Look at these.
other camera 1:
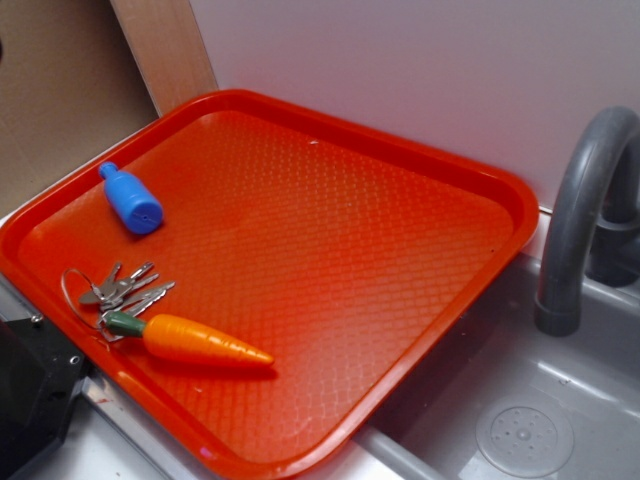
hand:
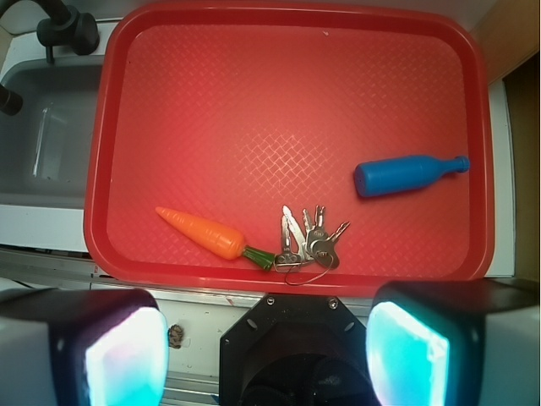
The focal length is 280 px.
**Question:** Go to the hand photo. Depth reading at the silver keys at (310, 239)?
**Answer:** 279 millimeters

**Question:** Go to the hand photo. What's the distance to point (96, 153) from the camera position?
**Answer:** 285 millimeters

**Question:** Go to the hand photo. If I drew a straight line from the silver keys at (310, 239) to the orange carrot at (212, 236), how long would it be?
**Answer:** 97 millimeters

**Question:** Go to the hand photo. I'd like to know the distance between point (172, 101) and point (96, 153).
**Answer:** 97 millimeters

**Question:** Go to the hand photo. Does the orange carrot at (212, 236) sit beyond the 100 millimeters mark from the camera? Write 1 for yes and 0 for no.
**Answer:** 1

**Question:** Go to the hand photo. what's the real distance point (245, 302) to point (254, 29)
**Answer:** 294 millimeters

